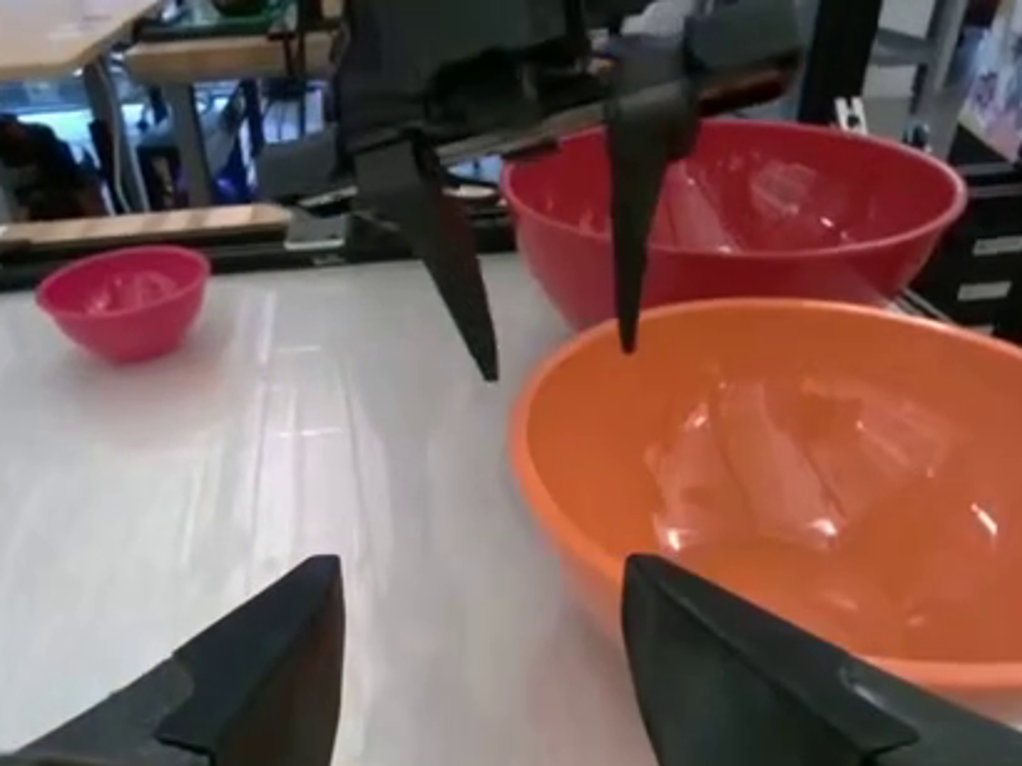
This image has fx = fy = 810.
If each half of the frame held a separate inventory, which half's inventory, right or left, would be missing the red bowl at (128, 314)? Answer: right
Seen through the back of a slide of this image, which side holds the red bowl at (128, 314), right or left? Answer: right
